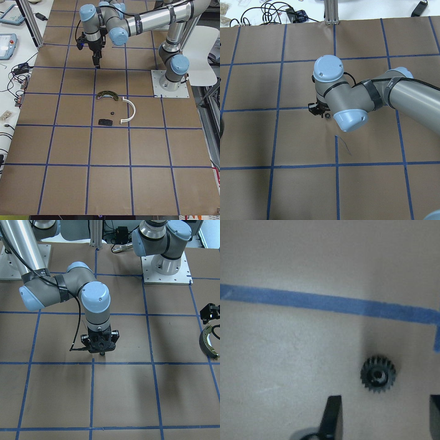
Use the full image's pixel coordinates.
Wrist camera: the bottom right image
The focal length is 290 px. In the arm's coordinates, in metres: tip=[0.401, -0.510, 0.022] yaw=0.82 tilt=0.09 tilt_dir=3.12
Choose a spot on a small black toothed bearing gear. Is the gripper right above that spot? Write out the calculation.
Small black toothed bearing gear: at (377, 374)
Going straight down, the gripper lands at: (385, 394)
Offset right in the picture ≈ -0.004 m
Offset up in the picture ≈ 0.014 m
Picture right, in the arm's axes = (cos(yaw), sin(yaw)) = (cos(0.82), sin(0.82)) = (0.682, 0.731)
Picture up, in the arm's axes = (-sin(yaw), cos(yaw)) = (-0.731, 0.682)
Move = offset right × picture right + offset up × picture up = -0.004 × (0.682, 0.731) + 0.014 × (-0.731, 0.682) = (-0.013, 0.007) m
New position = tip + move = (0.401, -0.510) + (-0.013, 0.007) = (0.388, -0.503) m
Length of the move = √((-0.013)² + 0.007²) = 0.015 m
Lined up (within 0.02 m)? 0.015 < 0.02, so yes
